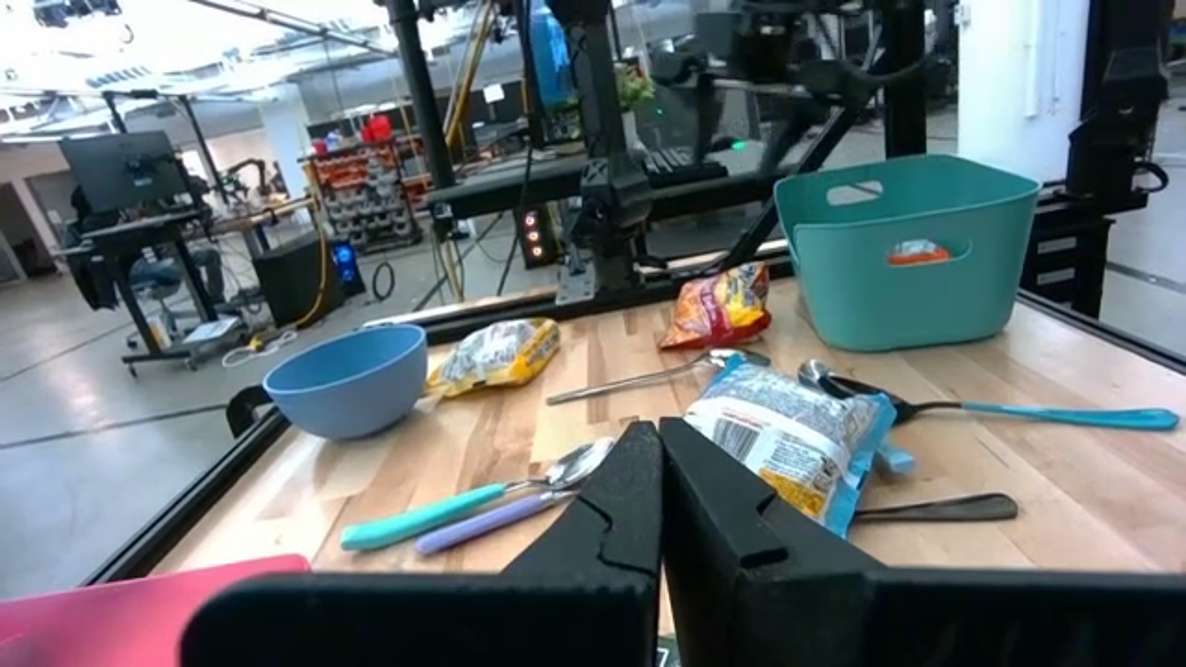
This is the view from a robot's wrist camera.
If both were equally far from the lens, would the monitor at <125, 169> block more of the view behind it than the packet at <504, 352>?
yes
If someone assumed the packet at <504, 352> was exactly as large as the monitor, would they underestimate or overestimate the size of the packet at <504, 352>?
overestimate
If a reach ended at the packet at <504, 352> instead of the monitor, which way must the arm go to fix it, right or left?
left
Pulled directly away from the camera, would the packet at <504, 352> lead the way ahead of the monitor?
no
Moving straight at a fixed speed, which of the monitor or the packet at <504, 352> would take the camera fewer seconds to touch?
the packet
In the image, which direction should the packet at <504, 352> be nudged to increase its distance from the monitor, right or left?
right
